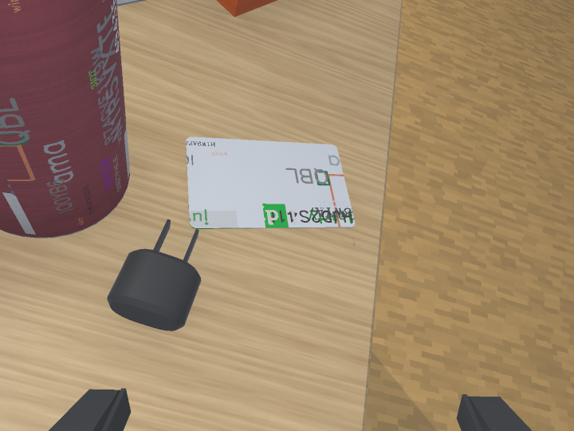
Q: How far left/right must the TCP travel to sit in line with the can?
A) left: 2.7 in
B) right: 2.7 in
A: A)
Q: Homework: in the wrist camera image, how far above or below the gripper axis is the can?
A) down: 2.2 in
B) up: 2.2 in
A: B)
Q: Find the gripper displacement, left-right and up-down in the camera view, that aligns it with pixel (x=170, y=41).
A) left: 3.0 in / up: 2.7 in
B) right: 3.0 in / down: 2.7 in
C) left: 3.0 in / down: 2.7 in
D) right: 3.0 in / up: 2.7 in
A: A)
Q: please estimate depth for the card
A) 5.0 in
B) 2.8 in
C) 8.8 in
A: C)
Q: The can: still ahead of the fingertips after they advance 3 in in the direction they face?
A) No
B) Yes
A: A)
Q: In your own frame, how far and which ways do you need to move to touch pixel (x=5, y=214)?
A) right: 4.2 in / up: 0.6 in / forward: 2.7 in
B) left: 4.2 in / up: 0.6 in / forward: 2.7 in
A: B)
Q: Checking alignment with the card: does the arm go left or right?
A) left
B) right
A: A)
